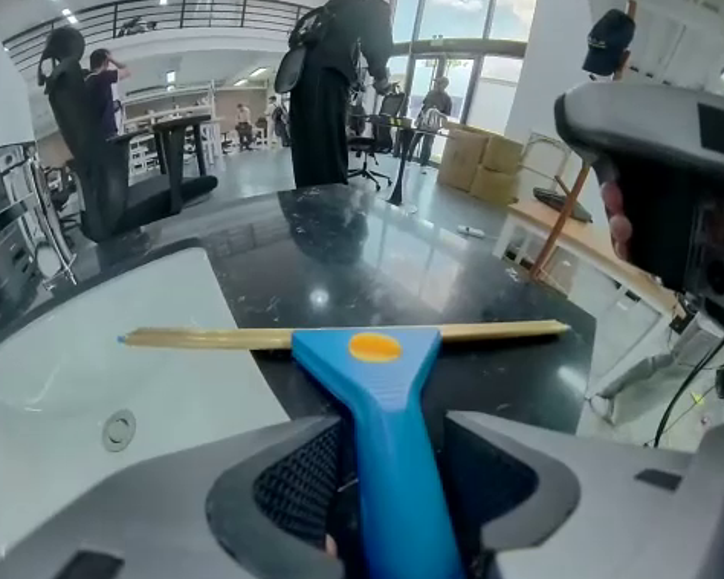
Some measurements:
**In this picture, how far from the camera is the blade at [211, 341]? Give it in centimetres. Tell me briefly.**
The blade at [211, 341] sits 14.9 centimetres from the camera.

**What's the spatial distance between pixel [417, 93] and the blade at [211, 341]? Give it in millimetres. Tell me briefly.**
The distance of pixel [417, 93] from the blade at [211, 341] is about 5851 millimetres.

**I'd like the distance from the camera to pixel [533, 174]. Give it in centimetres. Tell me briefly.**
The depth of pixel [533, 174] is 275.6 centimetres.

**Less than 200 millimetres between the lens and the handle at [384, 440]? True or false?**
True

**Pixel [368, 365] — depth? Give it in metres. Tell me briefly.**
The range from the camera to pixel [368, 365] is 0.117 metres.

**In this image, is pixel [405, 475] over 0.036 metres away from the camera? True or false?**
True

